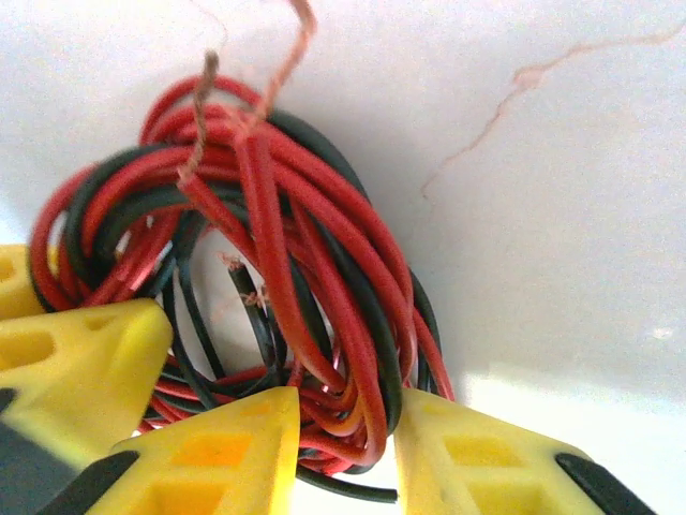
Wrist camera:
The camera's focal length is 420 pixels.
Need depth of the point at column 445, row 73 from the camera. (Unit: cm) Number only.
8.2

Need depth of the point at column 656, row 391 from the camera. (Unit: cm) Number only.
8.8

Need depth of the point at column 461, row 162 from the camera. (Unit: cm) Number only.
8.6

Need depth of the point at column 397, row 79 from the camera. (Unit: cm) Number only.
8.5

